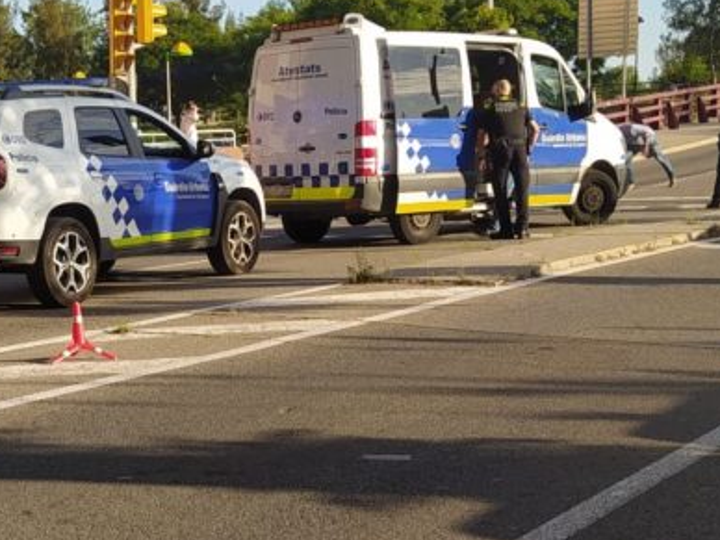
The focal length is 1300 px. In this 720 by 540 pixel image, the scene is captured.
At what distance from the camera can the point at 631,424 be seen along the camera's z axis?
256 inches

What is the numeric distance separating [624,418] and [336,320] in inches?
138

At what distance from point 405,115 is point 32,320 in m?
6.62

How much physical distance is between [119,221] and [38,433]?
203 inches

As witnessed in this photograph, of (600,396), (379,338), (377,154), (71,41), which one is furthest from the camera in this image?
(71,41)

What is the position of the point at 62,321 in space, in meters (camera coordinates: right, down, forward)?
(-2.32, 0.41, 9.96)

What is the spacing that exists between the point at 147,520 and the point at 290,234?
1221cm

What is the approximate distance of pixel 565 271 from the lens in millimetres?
12566

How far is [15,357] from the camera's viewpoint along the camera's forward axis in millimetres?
8390

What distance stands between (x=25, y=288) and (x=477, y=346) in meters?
5.53

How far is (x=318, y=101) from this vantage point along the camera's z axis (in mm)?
15392

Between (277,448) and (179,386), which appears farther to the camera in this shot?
(179,386)

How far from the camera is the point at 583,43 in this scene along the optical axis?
137 feet

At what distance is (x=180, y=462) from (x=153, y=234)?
6211 millimetres

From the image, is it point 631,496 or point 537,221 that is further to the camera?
point 537,221

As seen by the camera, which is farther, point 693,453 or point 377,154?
point 377,154

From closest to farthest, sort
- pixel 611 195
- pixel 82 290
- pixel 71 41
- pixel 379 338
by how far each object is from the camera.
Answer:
pixel 379 338
pixel 82 290
pixel 611 195
pixel 71 41

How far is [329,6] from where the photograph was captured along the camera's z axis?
7871cm

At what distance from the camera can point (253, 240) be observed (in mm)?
13230

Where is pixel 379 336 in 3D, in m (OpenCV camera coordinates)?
(0.13, 0.46, 9.02)

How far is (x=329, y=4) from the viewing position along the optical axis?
79.1 meters

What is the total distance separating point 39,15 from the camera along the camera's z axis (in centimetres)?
6885

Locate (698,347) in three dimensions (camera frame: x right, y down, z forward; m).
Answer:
(2.13, 0.49, 8.48)
